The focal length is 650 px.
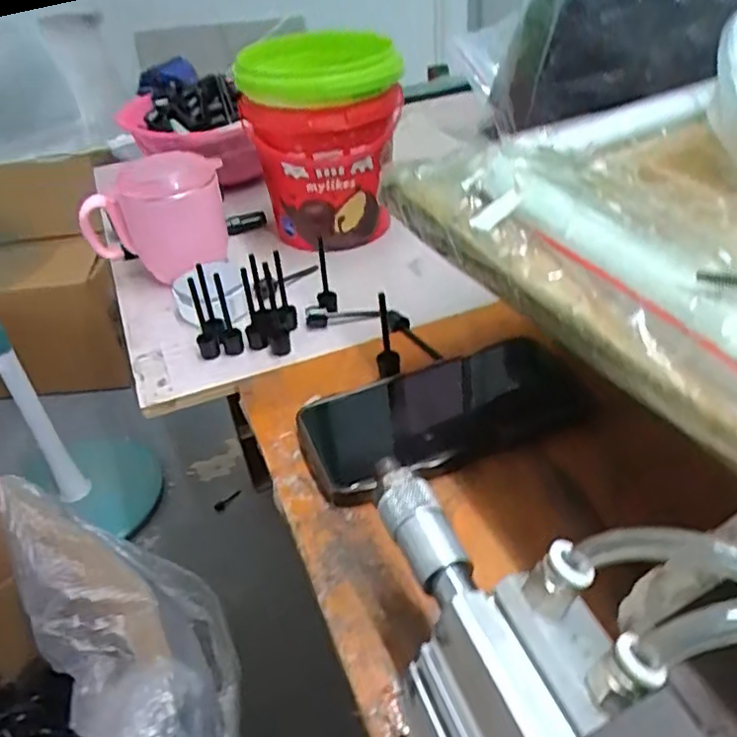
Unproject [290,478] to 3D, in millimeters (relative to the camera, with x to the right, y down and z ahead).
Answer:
(-44, 62, 370)

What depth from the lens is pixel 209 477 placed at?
1.38 m

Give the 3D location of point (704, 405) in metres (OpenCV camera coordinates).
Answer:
(0.103, 0.011, 0.200)

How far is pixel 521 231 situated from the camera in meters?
0.29

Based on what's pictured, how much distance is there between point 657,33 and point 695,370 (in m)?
0.29

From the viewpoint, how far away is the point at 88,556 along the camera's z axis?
675 millimetres

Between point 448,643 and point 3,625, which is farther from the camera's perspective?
point 3,625

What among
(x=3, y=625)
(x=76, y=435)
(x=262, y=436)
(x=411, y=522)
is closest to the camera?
(x=411, y=522)

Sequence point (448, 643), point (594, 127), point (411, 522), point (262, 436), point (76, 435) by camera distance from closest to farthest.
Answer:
1. point (448, 643)
2. point (411, 522)
3. point (594, 127)
4. point (262, 436)
5. point (76, 435)

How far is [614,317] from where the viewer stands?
0.772ft

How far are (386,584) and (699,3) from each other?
382 mm

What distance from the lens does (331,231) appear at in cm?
55.5

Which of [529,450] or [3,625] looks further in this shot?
[3,625]

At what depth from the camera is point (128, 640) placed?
0.64m

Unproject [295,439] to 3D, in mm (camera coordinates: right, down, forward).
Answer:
(-44, 43, 395)

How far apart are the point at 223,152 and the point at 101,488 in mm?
1011

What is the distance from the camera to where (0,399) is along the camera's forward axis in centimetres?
166.0

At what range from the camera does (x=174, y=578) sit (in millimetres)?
806

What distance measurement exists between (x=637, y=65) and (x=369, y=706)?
40.0 centimetres

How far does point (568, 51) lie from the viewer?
42.5cm

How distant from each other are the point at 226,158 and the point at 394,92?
0.20m

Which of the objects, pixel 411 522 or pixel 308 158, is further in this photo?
pixel 308 158

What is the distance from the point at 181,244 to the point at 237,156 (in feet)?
0.43
